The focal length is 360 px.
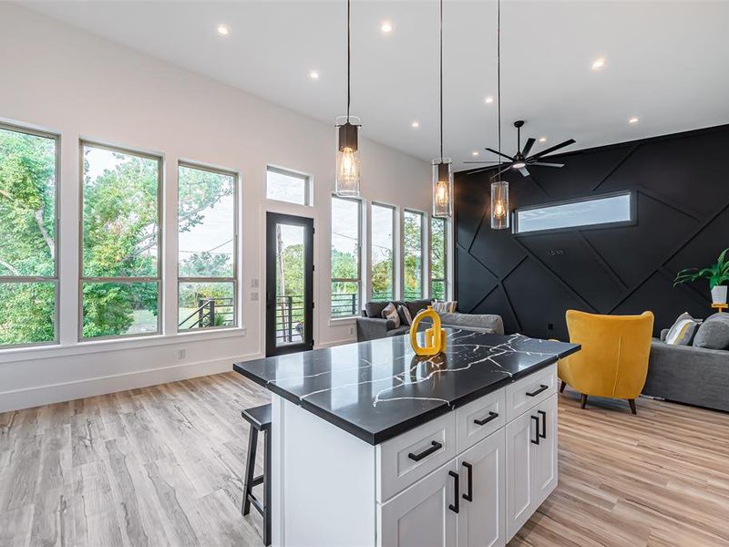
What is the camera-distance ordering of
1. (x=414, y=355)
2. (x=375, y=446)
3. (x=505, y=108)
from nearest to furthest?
(x=375, y=446) → (x=414, y=355) → (x=505, y=108)

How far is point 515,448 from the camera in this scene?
5.39 feet

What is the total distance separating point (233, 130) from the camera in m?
4.78

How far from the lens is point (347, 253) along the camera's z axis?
21.0 feet

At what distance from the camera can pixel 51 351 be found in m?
3.41

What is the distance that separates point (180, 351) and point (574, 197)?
702 cm

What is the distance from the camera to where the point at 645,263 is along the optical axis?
6042mm

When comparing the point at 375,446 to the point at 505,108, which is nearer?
the point at 375,446

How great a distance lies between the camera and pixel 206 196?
4649 millimetres

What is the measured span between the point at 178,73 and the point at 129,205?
1719 mm

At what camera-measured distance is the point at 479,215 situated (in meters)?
7.95

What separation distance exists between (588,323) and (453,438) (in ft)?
8.87

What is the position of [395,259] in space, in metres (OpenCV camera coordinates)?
(0.63, -0.28, 7.21)

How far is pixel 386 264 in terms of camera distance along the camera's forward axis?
7.08 m

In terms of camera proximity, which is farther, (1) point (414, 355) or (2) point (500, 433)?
(1) point (414, 355)

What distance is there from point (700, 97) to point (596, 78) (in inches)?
62.3

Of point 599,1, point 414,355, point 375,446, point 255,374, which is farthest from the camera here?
point 599,1

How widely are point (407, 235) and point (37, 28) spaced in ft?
19.7

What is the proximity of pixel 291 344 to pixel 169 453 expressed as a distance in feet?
9.58

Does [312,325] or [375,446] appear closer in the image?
[375,446]

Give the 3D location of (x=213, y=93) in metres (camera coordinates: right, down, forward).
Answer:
(-1.96, -2.33, 4.59)

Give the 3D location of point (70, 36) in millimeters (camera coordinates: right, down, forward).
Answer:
(-2993, -2406, 3578)

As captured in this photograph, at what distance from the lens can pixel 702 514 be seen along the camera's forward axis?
78.2 inches
